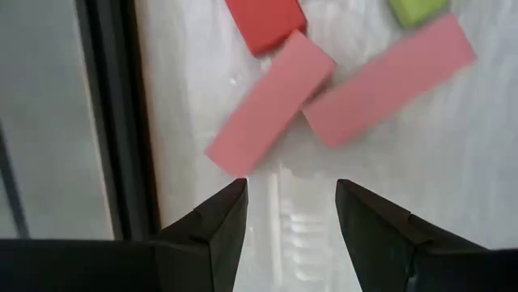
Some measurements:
- Tell me the distance from the viewpoint to the red block at pixel <269, 19>. Round it.
- 12cm
- The pink block at pixel <422, 62> is how far from the camera? Round it.
- 11cm
- 4cm: is the pink block at pixel <422, 62> wider than that? Return a boolean.
- False
